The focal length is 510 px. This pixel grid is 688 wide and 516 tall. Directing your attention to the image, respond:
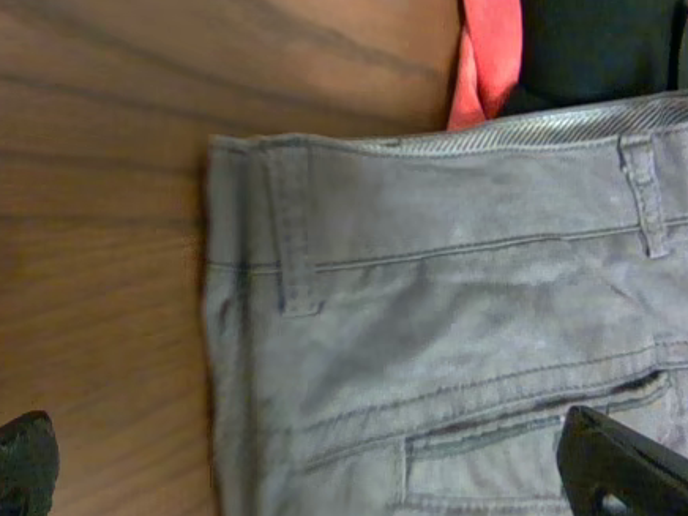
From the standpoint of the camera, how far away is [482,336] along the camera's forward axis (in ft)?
0.599

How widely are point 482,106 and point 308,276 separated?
122 millimetres

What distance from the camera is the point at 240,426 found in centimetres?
15.0

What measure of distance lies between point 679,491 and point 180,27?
15.8cm

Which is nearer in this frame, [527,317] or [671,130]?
[527,317]

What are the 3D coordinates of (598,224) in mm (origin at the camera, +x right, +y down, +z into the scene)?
(102, -13, 215)

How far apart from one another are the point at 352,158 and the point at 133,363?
0.301 ft

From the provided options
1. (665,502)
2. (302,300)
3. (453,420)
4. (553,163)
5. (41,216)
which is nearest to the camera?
(665,502)

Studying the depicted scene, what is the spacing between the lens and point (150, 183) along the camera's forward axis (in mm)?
143

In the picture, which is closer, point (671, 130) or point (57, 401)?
point (57, 401)

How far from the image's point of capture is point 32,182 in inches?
4.85

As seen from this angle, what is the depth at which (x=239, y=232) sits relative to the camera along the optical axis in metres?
0.153

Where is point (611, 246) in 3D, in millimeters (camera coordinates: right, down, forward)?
(109, -4, 217)

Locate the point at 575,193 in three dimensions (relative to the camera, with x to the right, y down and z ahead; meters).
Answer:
(0.091, -0.026, 0.211)

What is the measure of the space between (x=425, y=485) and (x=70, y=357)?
4.54 inches

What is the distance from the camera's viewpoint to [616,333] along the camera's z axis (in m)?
0.214

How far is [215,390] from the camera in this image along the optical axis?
151 mm

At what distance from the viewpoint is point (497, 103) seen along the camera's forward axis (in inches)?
8.84

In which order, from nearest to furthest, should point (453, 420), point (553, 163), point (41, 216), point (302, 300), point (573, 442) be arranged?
point (573, 442) → point (41, 216) → point (302, 300) → point (453, 420) → point (553, 163)

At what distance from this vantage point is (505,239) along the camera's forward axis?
0.192 metres

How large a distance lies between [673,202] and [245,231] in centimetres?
17.9

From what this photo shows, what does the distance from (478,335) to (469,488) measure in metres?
0.051
